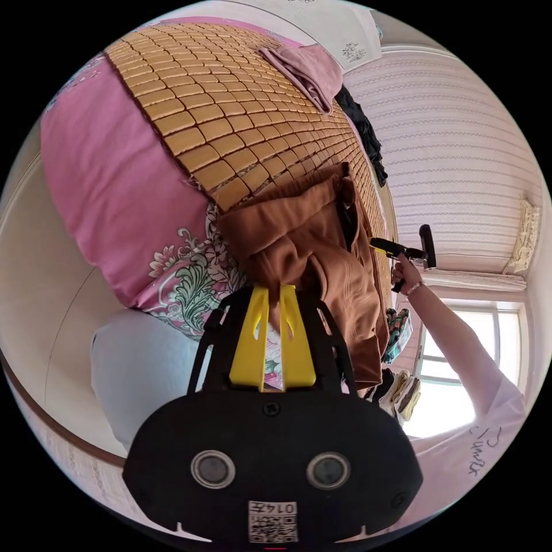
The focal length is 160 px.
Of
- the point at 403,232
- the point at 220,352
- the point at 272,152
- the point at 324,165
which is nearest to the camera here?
the point at 220,352

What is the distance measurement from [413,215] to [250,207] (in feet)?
7.112

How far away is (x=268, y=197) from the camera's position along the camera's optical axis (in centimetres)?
16.1

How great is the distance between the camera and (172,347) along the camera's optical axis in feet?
0.418

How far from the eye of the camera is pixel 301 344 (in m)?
0.076

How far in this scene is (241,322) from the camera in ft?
0.281

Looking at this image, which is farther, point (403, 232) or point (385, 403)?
point (403, 232)

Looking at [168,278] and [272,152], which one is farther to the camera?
[272,152]

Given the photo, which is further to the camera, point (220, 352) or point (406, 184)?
point (406, 184)

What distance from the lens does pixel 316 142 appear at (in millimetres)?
244

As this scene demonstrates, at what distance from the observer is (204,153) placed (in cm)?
11.1

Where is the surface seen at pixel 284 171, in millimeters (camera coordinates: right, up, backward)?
(10, 139, -177)

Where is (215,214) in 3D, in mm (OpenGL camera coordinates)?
(-54, 58, -128)

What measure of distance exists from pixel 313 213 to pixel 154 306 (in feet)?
0.685

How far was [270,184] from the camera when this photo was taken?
6.36 inches

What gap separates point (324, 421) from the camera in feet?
0.133

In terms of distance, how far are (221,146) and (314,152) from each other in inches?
7.55

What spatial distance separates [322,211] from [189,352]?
241mm

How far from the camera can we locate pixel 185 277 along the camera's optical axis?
123mm

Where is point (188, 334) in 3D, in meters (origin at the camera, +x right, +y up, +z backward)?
(-0.087, -0.053, -0.141)

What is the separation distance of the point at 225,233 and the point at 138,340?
12.4 cm

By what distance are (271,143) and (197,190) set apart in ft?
0.408

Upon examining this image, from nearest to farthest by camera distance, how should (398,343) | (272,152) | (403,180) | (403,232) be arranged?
(272,152)
(398,343)
(403,180)
(403,232)
